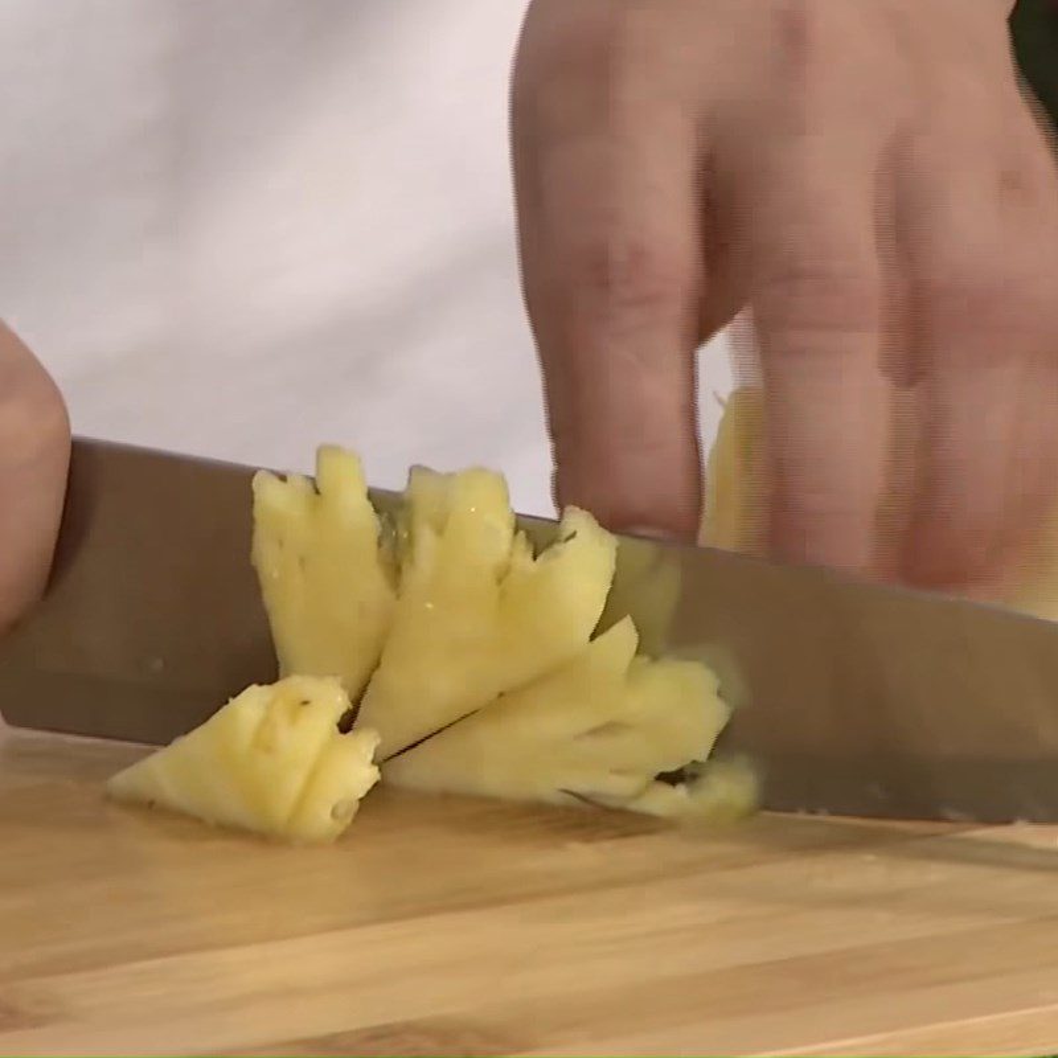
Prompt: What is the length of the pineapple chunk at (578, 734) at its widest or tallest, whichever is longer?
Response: About 49 millimetres

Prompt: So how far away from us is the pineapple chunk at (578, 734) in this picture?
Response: About 334 millimetres

